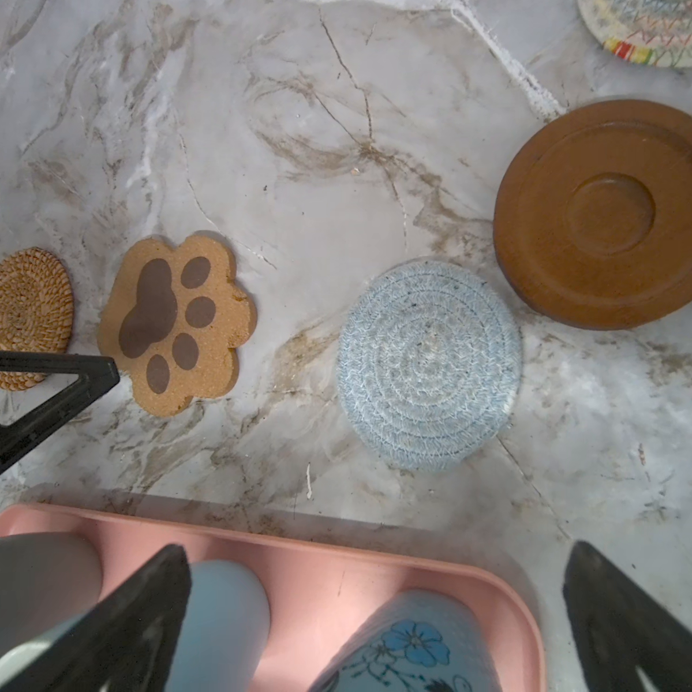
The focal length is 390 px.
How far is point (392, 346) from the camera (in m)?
0.220
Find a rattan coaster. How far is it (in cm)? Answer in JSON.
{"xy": [23, 317], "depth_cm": 30.8}
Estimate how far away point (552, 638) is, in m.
0.191
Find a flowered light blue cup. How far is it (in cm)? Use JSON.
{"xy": [407, 647], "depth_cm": 13.4}
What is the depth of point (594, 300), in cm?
19.1
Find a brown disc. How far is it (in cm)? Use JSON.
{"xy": [617, 212], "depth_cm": 19.5}
